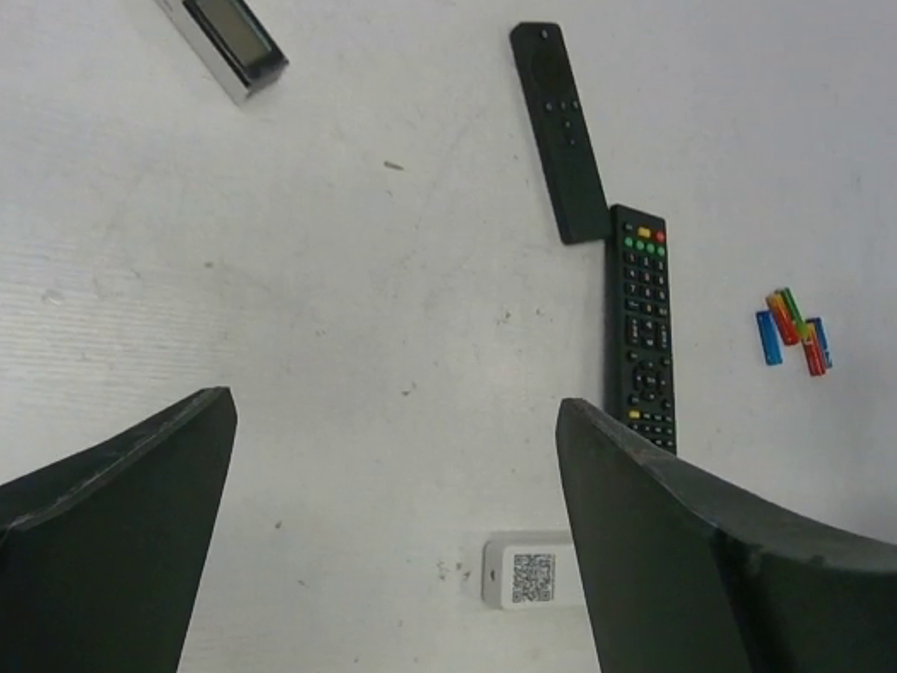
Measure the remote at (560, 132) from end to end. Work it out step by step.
Real size ~ 14.9 cm
Edges: (531, 22), (589, 240)
Size in pixels = sqrt((589 - 531)**2 + (240 - 22)**2) = 226 px
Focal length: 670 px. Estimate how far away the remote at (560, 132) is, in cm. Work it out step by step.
Depth = focal length * real size / size in pixels = 670 * 14.9 / 226 = 44.2 cm
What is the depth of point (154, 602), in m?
0.107
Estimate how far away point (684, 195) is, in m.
0.503
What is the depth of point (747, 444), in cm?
49.7
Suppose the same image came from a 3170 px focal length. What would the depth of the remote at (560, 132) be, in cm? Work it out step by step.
Depth = focal length * real size / size in pixels = 3170 * 14.9 / 226 = 209.0 cm
